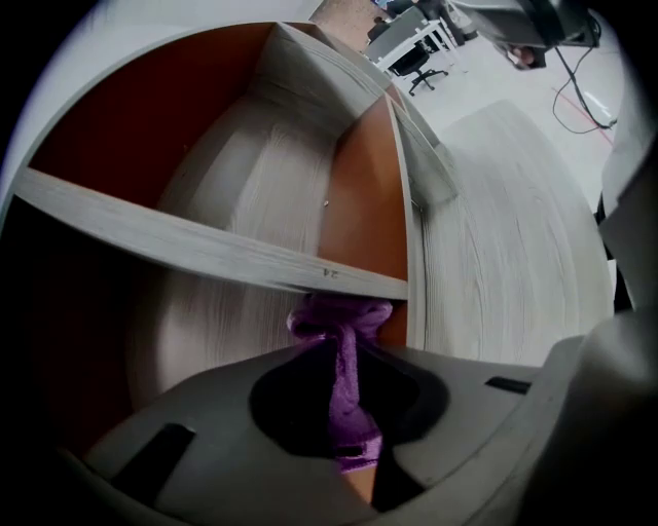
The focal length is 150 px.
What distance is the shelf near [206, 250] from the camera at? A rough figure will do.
about 4 centimetres
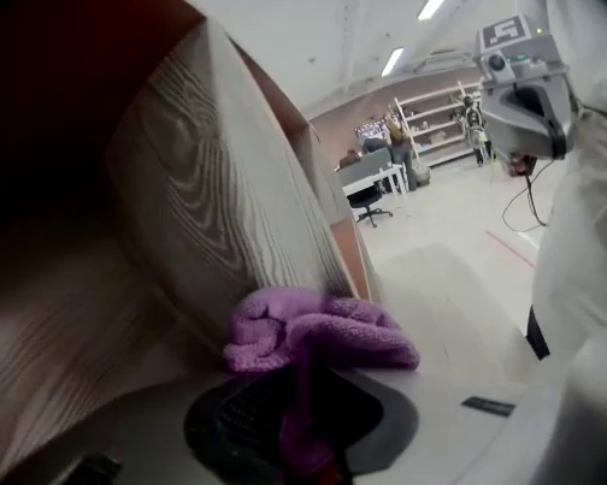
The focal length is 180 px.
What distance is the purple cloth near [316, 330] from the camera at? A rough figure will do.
about 9 centimetres
